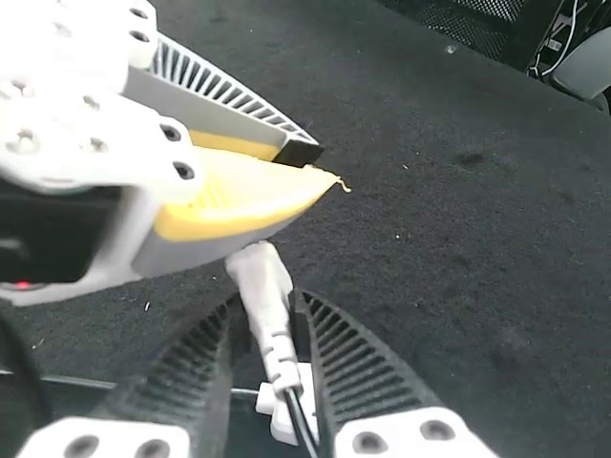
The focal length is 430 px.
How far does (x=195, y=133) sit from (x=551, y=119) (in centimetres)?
31.7

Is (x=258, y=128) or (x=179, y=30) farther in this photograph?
(x=179, y=30)

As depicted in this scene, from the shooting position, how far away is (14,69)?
7.8 cm

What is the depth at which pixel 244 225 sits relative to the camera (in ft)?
0.32

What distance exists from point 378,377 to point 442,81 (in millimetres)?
319

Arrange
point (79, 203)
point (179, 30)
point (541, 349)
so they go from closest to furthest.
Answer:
point (79, 203) < point (541, 349) < point (179, 30)

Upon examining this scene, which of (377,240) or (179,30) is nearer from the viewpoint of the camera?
(377,240)

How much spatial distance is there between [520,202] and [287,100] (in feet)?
0.56

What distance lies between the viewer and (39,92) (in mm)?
76

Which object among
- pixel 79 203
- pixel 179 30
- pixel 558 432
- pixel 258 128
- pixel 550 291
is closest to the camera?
pixel 79 203

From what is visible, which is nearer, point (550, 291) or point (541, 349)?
point (541, 349)

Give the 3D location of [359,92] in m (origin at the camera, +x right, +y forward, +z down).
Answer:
(0.045, 0.327, -0.099)

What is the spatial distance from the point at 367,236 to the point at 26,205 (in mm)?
196

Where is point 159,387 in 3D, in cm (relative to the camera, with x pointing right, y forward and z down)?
(-2.6, 8.1, 3.1)

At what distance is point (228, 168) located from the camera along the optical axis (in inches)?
4.14

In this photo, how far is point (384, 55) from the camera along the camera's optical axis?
36.5 centimetres

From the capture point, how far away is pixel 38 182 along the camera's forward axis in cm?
6.8

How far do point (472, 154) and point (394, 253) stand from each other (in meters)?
0.11

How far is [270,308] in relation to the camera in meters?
0.11

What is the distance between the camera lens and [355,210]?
0.841 ft

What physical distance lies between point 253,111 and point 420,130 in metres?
0.20

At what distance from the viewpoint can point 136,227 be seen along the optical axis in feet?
0.27

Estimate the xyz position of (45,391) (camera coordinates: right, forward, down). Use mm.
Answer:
(-105, 179, 70)
